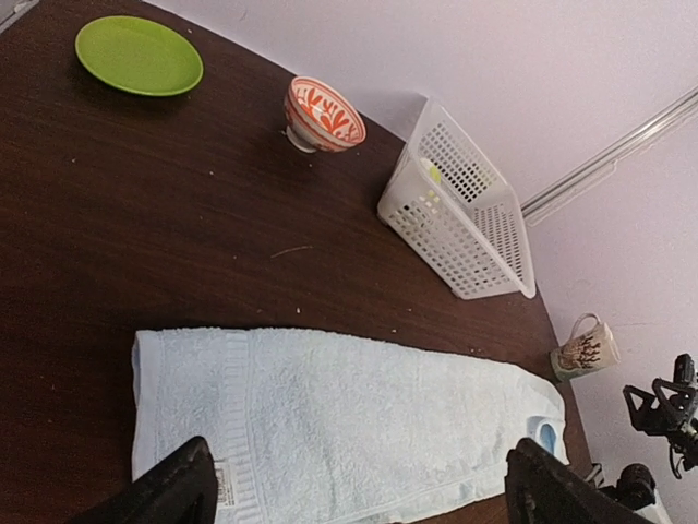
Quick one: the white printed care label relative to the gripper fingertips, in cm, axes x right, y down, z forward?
-3.8, 0.3, -0.8
